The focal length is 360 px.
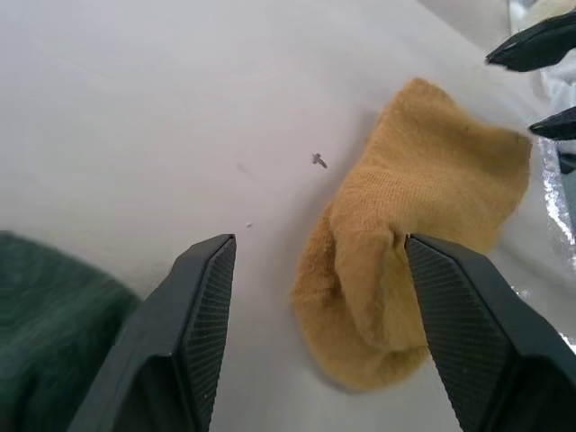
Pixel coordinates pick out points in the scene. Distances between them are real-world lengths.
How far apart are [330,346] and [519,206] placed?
0.622 feet

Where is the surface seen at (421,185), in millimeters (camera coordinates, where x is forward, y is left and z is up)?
(151, -57, 13)

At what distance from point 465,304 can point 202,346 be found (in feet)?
0.171

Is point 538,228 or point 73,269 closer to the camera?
point 73,269

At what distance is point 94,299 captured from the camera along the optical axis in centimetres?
8.6

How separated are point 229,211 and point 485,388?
0.096 m

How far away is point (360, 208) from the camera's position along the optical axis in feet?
0.422

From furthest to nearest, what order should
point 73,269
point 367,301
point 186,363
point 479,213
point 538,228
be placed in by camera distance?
point 538,228 → point 479,213 → point 367,301 → point 73,269 → point 186,363

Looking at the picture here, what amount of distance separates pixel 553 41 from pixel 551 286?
13.7cm

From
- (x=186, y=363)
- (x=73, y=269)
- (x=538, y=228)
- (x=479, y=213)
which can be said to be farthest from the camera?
(x=538, y=228)

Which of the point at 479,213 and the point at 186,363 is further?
the point at 479,213

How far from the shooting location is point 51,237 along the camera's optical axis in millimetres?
101

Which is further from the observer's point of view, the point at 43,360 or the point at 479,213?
the point at 479,213

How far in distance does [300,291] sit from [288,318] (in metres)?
0.010

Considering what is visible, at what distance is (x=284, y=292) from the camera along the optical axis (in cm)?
12.4

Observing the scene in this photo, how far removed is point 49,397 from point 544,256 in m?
0.255

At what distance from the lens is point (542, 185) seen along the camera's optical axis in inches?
10.35

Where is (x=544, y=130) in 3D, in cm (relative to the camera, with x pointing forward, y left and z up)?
(20.3, -14.8, 5.0)

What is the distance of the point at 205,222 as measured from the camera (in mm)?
127

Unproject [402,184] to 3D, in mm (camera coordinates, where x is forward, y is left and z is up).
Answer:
(145, -47, 14)

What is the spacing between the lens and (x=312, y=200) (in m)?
0.153

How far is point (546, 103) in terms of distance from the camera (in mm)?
361

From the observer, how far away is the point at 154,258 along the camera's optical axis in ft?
0.367
